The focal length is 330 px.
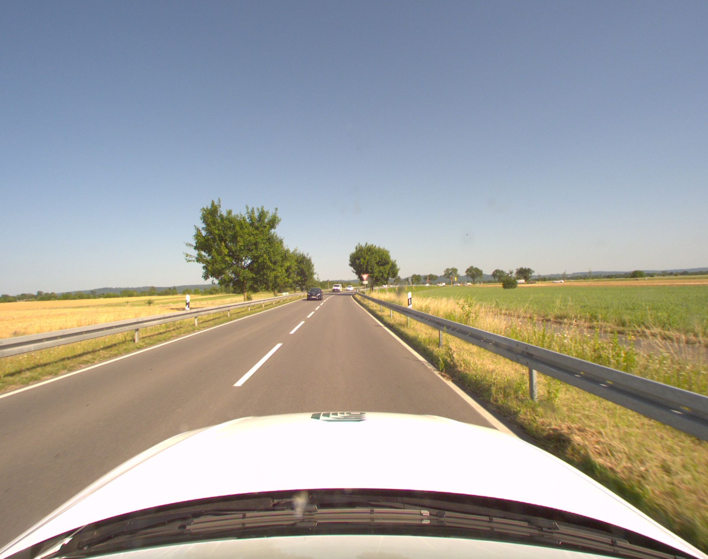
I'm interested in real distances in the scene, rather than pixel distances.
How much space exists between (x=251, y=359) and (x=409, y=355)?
341cm

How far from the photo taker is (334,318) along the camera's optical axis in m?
16.2

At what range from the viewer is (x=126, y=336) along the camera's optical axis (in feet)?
35.3

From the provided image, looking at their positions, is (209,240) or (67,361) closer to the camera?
(67,361)

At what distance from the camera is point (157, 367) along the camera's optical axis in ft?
20.4

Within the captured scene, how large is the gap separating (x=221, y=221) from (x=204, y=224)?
7.23 feet

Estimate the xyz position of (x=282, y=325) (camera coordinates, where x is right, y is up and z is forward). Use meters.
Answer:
(-2.92, -1.82, 13.21)

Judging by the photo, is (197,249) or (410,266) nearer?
(410,266)

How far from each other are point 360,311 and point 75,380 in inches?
620

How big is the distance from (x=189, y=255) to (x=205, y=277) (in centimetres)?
360

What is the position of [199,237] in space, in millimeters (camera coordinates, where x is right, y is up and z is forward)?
(-13691, 3631, 28522)

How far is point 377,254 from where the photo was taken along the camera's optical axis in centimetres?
5739

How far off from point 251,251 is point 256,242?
5.09ft

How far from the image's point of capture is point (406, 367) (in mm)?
6277

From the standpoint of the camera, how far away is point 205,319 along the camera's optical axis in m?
15.0

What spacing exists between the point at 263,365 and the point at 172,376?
159 cm

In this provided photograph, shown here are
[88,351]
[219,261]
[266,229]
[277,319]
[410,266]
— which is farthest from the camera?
[266,229]

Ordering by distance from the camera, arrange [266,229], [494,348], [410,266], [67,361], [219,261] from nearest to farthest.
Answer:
1. [494,348]
2. [67,361]
3. [410,266]
4. [219,261]
5. [266,229]

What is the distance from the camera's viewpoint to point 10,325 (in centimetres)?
1600

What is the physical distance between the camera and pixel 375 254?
57.1 metres

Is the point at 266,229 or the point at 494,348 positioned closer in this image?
the point at 494,348

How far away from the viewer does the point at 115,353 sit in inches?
297

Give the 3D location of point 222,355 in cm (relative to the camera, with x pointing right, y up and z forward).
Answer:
(-303, -172, 741)
